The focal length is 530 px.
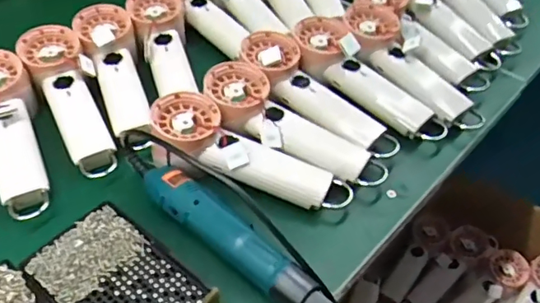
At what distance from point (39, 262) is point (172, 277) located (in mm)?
104

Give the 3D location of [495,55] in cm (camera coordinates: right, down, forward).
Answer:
(25.9, -11.0, 60.5)

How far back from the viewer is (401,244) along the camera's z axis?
2.950 ft

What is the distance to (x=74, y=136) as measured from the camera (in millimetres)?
517

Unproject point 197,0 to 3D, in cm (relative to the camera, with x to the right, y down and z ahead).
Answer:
(-9.1, -19.0, 66.2)

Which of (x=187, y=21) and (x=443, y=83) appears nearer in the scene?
(x=443, y=83)

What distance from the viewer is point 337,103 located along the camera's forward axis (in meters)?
0.538

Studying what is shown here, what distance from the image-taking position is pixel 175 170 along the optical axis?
46.7cm

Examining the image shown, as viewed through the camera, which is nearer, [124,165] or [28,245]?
[28,245]

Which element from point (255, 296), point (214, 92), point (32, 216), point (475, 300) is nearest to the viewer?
point (255, 296)

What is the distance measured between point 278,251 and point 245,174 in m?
0.089

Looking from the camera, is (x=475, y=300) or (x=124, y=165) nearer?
(x=124, y=165)

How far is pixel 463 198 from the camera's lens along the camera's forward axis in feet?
3.443

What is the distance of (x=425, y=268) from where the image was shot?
35.34 inches

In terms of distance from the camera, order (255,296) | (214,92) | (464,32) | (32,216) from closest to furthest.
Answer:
1. (255,296)
2. (32,216)
3. (214,92)
4. (464,32)

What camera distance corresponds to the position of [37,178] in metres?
0.481

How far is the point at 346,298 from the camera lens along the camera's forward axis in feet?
2.688

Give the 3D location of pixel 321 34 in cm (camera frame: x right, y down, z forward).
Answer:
(5.7, -13.1, 58.6)

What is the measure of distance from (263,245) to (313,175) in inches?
3.58

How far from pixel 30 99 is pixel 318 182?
310 mm

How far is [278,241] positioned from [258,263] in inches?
0.93

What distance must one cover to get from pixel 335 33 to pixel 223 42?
13.7cm

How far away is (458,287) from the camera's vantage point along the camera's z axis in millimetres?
884
